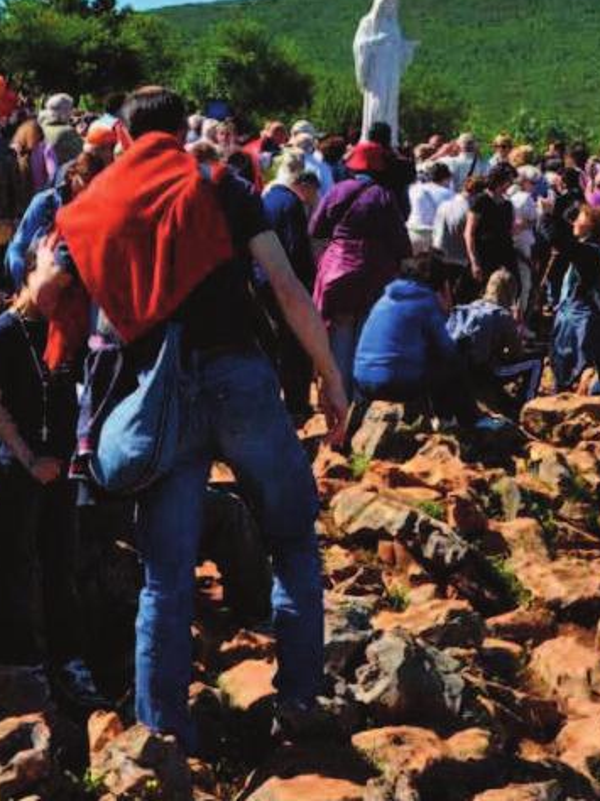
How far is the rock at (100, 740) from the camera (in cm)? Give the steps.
Opposite edges: (123, 722), (89, 769)
Real size ≈ 16.3 cm
Apparent size = √((123 - 89)² + (769 - 722)²) = 58 px
Focal length ≈ 1520 px
Distance = focal length · real size / apparent size = 1520 · 16.3 / 58 = 427.2 cm
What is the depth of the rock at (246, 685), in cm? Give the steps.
Opposite edges: (218, 688), (275, 688)
Real size ≈ 17.7 cm
Apparent size = 275 - 218 = 57 px
Distance = focal length · real size / apparent size = 1520 · 17.7 / 57 = 472.0 cm
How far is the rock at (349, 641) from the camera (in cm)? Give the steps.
Opposite edges: (345, 597), (345, 676)
Real size ≈ 25.6 cm
Apparent size = 676 - 597 = 79 px
Distance = focal length · real size / apparent size = 1520 · 25.6 / 79 = 492.6 cm
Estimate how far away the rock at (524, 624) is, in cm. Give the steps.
Opposite edges: (486, 626), (555, 626)
Real size ≈ 28.4 cm
Apparent size = 555 - 486 = 69 px
Distance = focal length · real size / apparent size = 1520 · 28.4 / 69 = 625.6 cm
